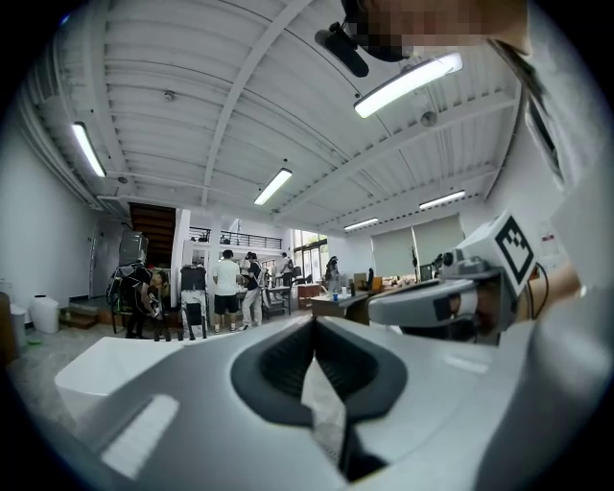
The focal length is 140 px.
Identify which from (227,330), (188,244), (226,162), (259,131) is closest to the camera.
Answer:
(259,131)

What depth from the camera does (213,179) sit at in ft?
7.43

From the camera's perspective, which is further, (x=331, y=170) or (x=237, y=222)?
(x=237, y=222)

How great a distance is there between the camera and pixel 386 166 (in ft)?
7.28

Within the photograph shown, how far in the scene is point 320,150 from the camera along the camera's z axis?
1.90 metres

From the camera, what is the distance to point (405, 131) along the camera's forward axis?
142.0cm

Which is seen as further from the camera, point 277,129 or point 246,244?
point 246,244

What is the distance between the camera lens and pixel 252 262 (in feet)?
9.34

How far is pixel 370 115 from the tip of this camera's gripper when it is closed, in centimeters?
211.0

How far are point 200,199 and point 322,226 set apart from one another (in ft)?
12.05

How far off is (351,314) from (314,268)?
3.06 metres

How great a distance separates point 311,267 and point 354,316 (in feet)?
10.47

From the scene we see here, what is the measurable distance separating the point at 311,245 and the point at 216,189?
355.7 cm

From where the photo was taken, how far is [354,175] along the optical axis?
2482 millimetres

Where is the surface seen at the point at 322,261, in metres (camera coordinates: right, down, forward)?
(0.407, 0.618, 5.018)

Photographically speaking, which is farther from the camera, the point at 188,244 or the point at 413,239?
the point at 413,239

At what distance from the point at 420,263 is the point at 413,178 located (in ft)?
9.39

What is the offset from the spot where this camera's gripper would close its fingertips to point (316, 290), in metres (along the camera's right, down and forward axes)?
(0.140, 1.350, 4.138)

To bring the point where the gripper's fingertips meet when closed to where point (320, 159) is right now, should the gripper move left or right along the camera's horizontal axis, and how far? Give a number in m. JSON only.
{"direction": "right", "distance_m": 0.146}

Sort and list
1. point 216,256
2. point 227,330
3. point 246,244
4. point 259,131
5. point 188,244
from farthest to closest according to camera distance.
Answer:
point 246,244 > point 188,244 > point 216,256 > point 227,330 > point 259,131

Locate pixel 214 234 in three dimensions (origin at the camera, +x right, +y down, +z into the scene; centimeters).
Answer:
(-220.7, -21.1, 295.0)

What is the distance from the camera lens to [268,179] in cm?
252.4

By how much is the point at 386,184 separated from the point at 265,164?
7.949 feet

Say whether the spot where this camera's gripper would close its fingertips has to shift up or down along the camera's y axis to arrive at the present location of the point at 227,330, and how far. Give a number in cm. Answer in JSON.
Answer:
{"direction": "down", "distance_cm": 161.4}

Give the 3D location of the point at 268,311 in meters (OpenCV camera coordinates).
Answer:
(-1.041, 1.637, 3.245)

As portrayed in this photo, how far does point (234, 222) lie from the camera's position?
5194 millimetres

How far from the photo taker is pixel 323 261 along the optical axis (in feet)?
16.44
